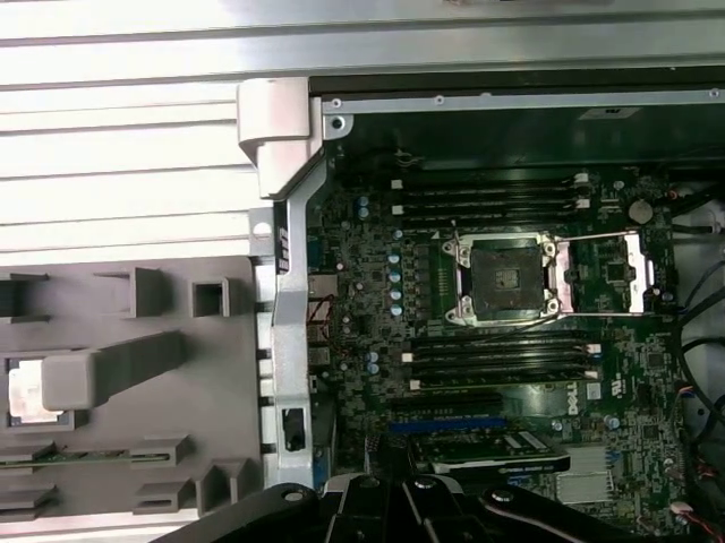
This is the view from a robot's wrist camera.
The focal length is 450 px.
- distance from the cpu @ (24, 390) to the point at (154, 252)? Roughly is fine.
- 6 in.
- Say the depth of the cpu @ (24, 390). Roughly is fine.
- 14 in.
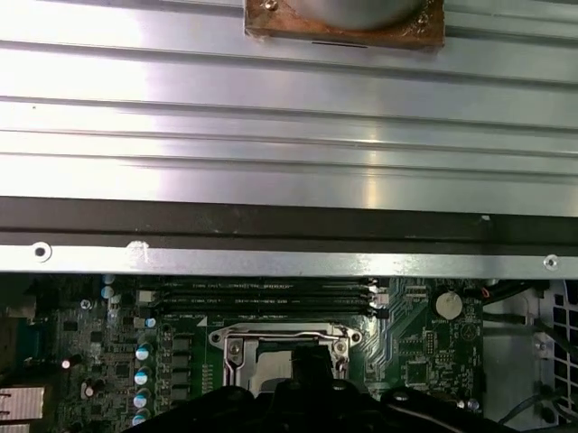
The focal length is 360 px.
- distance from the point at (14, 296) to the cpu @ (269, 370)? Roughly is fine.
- 6 in.
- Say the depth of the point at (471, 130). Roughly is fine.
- 12 in.
